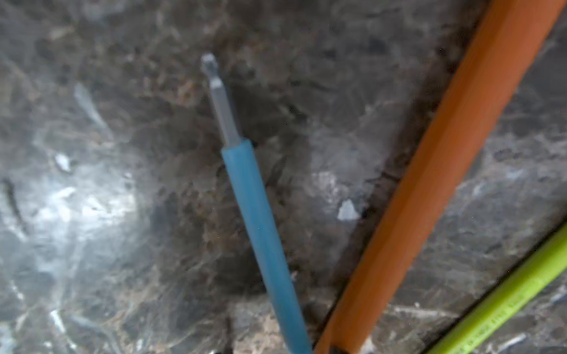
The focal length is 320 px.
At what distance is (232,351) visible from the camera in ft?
0.334

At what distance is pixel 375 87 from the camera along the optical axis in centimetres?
7.1

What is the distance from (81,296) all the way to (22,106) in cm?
4.8

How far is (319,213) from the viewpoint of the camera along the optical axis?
0.084 meters

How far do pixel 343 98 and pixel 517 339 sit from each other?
117 mm

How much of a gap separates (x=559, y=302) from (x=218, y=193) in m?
0.125

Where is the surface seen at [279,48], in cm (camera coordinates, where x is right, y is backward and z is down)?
(-0.1, -6.4, -2.4)

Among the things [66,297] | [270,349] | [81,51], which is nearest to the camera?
[81,51]

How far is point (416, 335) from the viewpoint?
0.113m

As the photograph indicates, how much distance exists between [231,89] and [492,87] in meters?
0.052

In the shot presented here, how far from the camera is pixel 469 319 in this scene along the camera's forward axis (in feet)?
0.357

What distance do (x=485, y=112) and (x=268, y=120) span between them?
0.045 m

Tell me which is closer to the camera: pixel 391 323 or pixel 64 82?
pixel 64 82

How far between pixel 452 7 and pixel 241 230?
6.5cm

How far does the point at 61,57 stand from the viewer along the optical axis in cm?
5.9

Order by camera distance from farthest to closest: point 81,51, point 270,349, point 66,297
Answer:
point 270,349 → point 66,297 → point 81,51

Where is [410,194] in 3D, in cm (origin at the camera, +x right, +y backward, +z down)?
(3.0, -7.7, 0.4)

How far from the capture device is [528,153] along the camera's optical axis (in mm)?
85

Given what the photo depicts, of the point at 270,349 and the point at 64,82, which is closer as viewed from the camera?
the point at 64,82

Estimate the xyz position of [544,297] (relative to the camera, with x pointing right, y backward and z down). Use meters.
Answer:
(0.090, -0.114, 0.039)

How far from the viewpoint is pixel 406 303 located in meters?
0.105

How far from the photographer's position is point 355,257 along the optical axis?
92mm

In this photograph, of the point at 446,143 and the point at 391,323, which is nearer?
the point at 446,143
